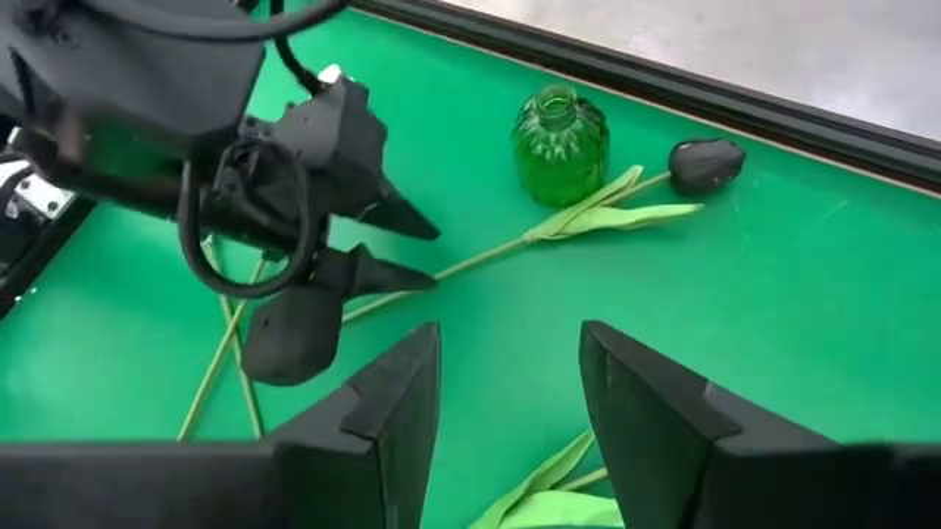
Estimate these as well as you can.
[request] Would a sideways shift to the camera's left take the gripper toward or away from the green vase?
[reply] away from
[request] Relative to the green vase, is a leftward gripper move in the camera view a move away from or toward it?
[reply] away from
